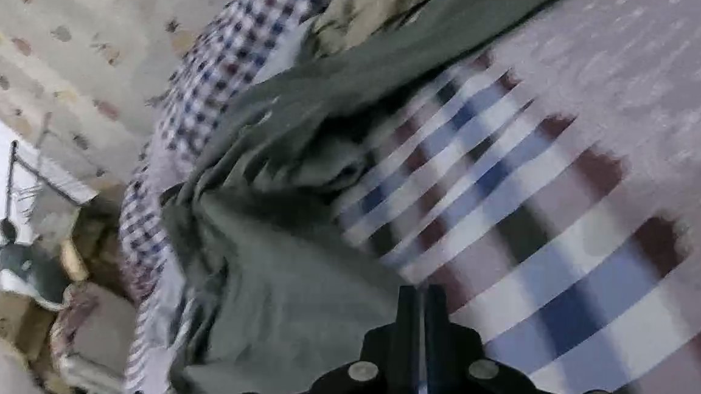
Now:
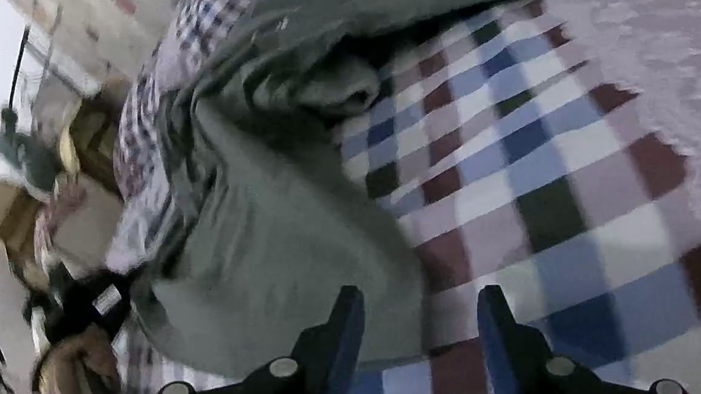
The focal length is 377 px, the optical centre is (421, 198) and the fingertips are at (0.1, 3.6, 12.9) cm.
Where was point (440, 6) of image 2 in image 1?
[404, 76]
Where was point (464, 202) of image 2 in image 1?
[452, 241]
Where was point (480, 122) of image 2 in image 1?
[456, 172]
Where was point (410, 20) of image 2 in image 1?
[380, 94]
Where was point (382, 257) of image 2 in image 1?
[393, 302]
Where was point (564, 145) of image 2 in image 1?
[525, 174]
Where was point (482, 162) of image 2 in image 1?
[463, 204]
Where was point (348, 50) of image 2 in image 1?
[330, 131]
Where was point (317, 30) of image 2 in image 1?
[300, 116]
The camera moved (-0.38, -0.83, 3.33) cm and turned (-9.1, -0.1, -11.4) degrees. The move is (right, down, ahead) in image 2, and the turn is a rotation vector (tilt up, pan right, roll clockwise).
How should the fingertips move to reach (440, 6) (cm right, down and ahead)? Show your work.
Same point in image 1: (404, 76)
Lens distortion: too large to triangulate
Depth ≈ 27.0 cm
Right of the camera ≈ 1.6 cm
Down from the camera ≈ -15.2 cm
Offset = (right, down, depth) − fingertips = (1.6, -15.2, 27.0) − (0.1, 3.6, 12.9) = (1.5, -18.8, 14.1) cm
If I closed now, would that point be between the fingertips? no
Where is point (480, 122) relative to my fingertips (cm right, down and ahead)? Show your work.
Same point in image 1: (456, 172)
Lens distortion: too large to triangulate
Depth ≈ 20.5 cm
Right of the camera = (x − centre x) × depth / focal length = (480 − 421) × 20.5 / 377 = 3.2 cm
Down from the camera = (y − centre y) × depth / focal length = (122 − 198) × 20.5 / 377 = -4.1 cm
Offset = (right, down, depth) − fingertips = (3.2, -4.1, 20.5) − (0.1, 3.6, 12.9) = (3.1, -7.7, 7.6) cm
If I closed now, would that point be between the fingertips? no
